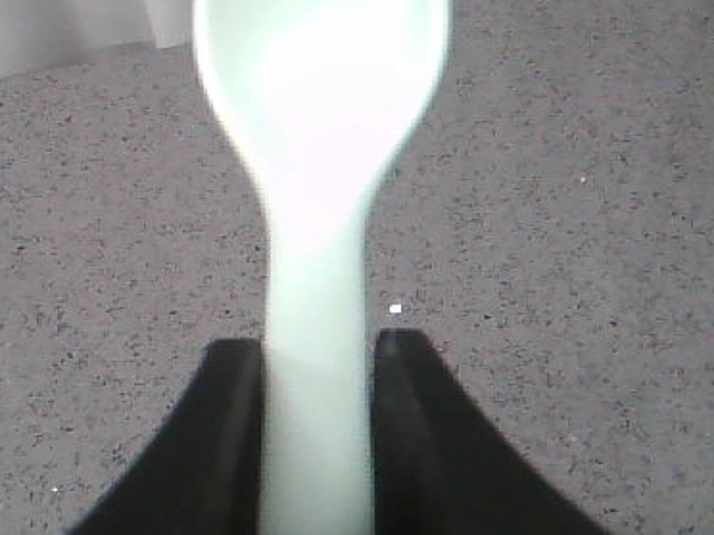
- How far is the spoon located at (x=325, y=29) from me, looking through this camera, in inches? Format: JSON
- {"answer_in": 6.0}
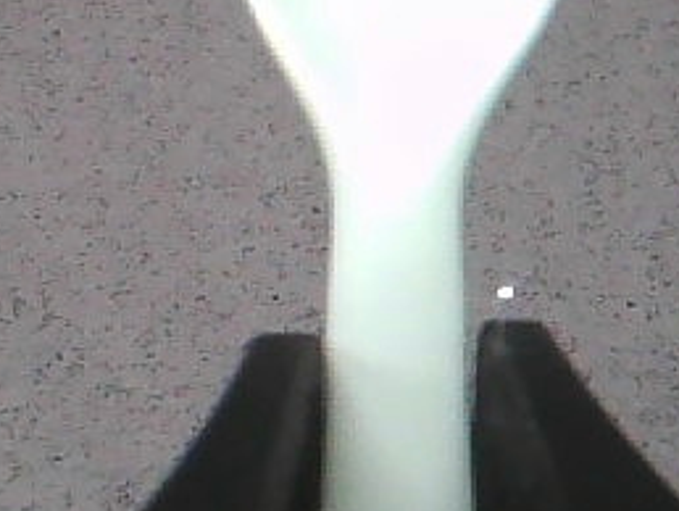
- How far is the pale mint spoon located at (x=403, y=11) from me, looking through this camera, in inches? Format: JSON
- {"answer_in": 5.4}
